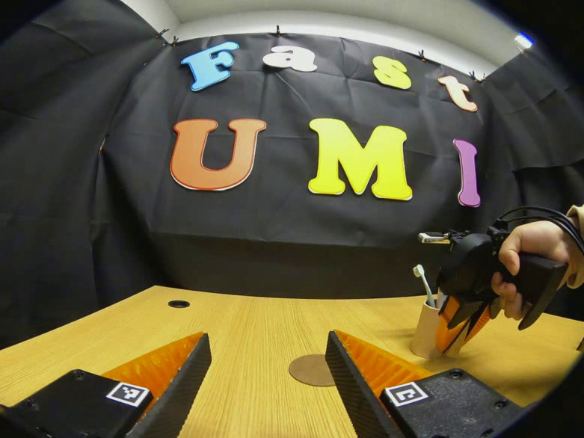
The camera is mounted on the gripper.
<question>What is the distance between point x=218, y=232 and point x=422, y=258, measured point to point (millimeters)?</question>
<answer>They're about 648 mm apart.</answer>
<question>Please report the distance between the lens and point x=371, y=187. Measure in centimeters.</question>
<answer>About 72.3 cm.</answer>
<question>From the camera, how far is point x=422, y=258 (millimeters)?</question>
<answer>Roughly 700 mm.</answer>
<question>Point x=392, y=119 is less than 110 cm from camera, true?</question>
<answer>yes</answer>
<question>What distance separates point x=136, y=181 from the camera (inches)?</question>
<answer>23.3 in.</answer>
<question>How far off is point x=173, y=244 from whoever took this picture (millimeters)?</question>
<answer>Looks like 608 mm.</answer>
